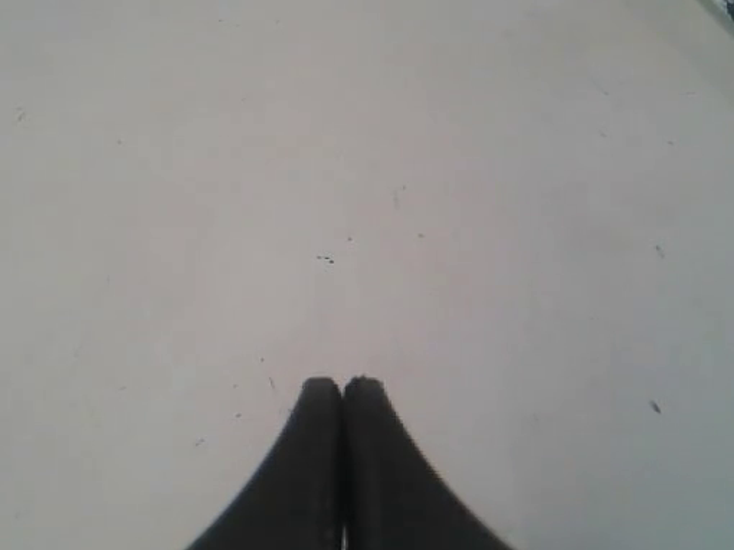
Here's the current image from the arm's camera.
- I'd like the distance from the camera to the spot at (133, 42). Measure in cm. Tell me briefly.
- The distance between the lens and the spot at (133, 42) is 43.7 cm.
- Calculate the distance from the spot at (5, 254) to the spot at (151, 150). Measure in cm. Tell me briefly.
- The distance from the spot at (5, 254) to the spot at (151, 150) is 8.8 cm.
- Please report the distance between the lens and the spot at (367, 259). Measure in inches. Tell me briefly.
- The spot at (367, 259) is at a depth of 11.7 in.
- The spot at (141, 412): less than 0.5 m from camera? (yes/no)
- yes
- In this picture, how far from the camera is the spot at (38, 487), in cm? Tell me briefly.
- The spot at (38, 487) has a depth from the camera of 23.8 cm.
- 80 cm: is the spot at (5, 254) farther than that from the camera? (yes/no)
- no
